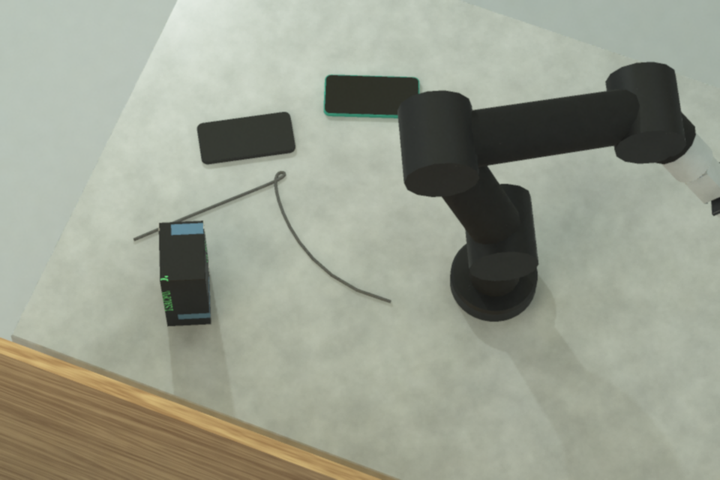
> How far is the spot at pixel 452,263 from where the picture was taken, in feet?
approx. 11.4 ft
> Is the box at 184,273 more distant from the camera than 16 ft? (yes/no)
no
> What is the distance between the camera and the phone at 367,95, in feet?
approx. 11.9 ft
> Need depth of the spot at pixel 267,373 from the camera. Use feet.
approx. 11.3 ft
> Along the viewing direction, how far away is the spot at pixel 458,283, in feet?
approx. 11.4 ft
